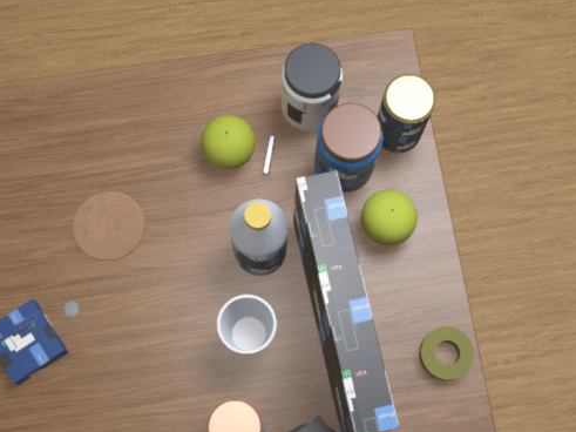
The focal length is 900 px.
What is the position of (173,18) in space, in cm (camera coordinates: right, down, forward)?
(-29.2, -50.3, 230.0)

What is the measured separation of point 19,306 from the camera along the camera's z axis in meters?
1.16

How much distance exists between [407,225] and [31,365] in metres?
0.51

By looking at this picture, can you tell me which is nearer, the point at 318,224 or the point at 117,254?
the point at 318,224

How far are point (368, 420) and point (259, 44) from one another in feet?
4.88

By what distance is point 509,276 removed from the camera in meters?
2.14

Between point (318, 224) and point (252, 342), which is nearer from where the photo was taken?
point (318, 224)

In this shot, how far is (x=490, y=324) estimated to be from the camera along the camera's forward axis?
6.906ft

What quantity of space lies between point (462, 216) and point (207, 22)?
807 mm

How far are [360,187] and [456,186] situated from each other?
1024 mm

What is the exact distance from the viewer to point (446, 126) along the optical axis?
223.4 centimetres

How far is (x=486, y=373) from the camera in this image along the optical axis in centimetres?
207.5

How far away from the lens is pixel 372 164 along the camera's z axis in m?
1.15

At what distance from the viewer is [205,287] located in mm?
1192

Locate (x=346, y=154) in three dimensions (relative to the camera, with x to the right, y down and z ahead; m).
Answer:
(0.072, -0.075, 1.100)

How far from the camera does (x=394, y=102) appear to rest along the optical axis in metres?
1.13

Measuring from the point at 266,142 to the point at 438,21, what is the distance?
1207mm

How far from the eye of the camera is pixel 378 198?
3.814ft

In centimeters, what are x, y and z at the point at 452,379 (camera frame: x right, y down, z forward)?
(21.0, 20.9, 115.1)

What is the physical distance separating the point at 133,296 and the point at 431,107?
0.46 meters
